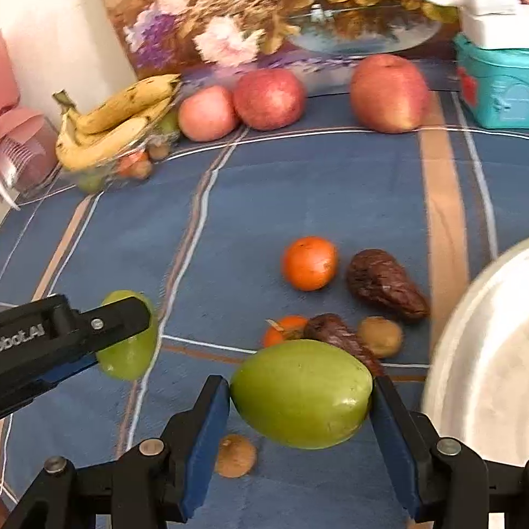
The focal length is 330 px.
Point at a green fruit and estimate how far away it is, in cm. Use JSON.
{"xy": [304, 394], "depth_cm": 10.4}
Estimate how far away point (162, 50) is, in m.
0.32
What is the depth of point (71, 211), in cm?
39.2
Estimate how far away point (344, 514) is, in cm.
15.1
